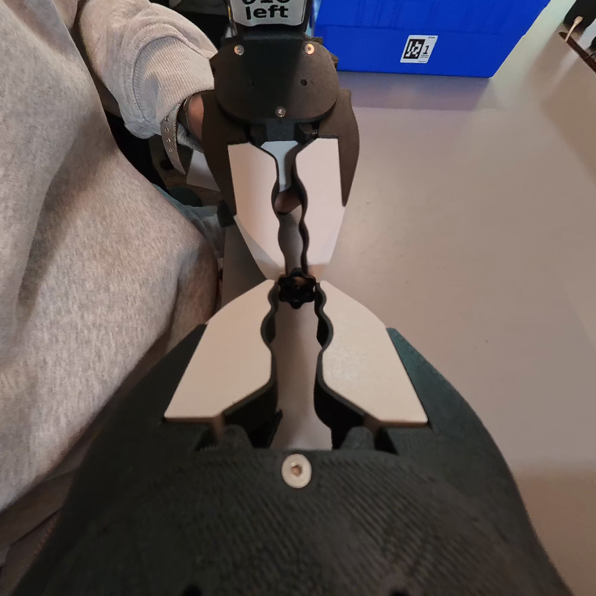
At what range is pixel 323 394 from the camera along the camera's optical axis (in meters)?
0.07

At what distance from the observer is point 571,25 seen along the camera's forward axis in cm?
47.4

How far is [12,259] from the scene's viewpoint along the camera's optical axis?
0.14 meters

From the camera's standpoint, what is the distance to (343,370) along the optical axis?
7.8cm

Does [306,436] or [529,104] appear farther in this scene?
[529,104]

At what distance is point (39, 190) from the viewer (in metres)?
0.15

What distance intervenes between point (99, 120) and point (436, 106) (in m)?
0.41

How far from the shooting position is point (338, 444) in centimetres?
17.7

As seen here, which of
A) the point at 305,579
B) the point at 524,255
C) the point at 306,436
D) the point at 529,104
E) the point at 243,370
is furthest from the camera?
the point at 529,104

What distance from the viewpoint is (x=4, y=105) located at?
12.9 cm

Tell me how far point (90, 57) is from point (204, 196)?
68.7 centimetres

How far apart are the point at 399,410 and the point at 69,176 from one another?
0.27m

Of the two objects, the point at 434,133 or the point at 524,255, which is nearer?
the point at 524,255

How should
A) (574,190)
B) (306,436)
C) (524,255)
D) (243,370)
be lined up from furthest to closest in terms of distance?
1. (574,190)
2. (524,255)
3. (306,436)
4. (243,370)

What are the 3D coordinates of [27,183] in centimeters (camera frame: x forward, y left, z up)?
(14.4, 15.6, 6.6)

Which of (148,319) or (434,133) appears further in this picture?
(434,133)

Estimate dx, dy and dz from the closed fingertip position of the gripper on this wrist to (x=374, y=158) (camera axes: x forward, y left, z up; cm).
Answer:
(16.1, -9.5, 16.4)

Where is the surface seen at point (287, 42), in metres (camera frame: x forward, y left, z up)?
(0.145, 0.006, 0.148)

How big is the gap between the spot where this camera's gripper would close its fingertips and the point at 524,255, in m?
0.26

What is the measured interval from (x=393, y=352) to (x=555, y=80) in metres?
0.61

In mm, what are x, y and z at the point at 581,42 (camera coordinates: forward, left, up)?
(450, -510, 461)

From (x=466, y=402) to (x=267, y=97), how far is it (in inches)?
6.85

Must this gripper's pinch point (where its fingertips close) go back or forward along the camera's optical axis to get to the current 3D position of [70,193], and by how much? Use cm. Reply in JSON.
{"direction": "forward", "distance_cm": 4.7}

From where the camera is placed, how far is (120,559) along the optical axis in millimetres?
40

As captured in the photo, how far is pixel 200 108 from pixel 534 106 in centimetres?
47.0

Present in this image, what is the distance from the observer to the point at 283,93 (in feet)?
0.47

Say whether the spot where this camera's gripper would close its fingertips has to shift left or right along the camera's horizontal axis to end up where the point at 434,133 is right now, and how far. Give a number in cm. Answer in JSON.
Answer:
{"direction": "right", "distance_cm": 18.0}
